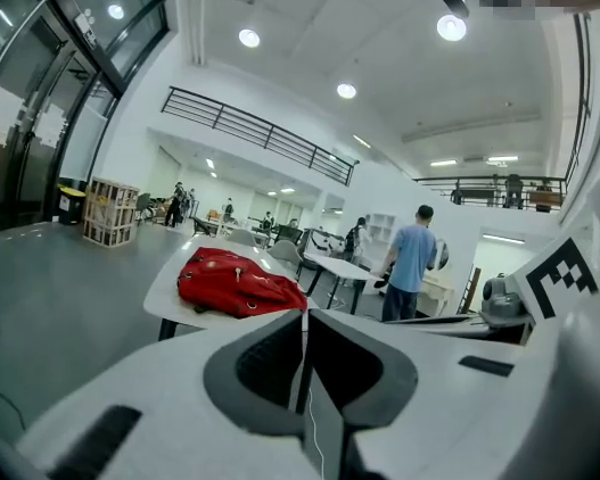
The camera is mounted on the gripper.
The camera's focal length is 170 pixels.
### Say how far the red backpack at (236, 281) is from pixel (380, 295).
4.15 meters.

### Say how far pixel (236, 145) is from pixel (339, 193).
3.41 meters.

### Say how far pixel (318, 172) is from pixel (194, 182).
4.04 meters.

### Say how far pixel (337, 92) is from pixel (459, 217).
4.54 meters.

